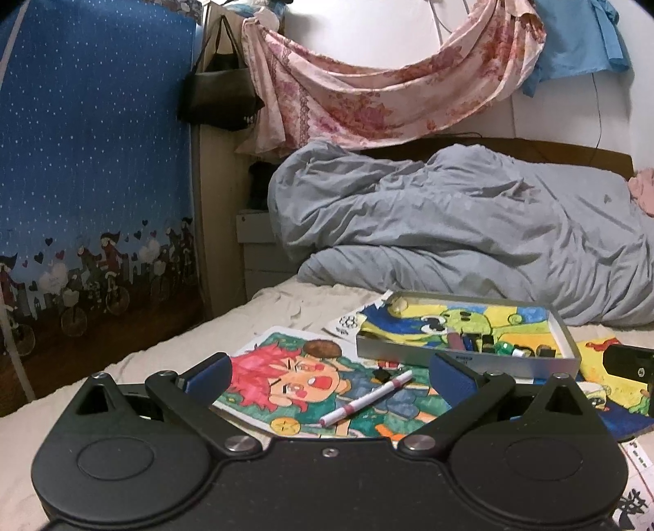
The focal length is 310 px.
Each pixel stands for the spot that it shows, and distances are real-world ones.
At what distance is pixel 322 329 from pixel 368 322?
10.7cm

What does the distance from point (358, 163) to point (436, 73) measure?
609 millimetres

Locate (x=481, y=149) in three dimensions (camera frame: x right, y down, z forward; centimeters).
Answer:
(46.0, -40.7, 80.1)

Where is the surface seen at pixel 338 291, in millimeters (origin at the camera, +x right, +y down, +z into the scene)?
(17, 26, 776)

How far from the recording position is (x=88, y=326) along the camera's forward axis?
669mm

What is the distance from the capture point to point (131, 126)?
0.732 metres

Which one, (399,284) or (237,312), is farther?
(399,284)

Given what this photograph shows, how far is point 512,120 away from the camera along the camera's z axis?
3.709 ft

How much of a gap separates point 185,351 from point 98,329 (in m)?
0.502

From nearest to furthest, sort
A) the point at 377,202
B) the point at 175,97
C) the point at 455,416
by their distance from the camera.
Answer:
1. the point at 455,416
2. the point at 377,202
3. the point at 175,97

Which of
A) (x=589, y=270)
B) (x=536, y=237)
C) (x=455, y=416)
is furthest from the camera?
(x=536, y=237)

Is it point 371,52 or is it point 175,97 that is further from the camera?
point 371,52

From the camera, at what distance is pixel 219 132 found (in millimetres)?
1138

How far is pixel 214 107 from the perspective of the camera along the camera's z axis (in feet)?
3.082

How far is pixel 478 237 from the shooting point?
2.052 feet

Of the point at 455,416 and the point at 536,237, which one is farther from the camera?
the point at 536,237

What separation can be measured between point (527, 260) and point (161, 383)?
68.4 centimetres

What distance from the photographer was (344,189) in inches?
35.48

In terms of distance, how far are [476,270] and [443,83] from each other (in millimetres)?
935

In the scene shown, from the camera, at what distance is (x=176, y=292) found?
1.039 metres

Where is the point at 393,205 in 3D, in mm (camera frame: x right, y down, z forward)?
(159, -196, 767)

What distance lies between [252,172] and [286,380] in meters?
1.186

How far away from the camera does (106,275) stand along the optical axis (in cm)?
72.8
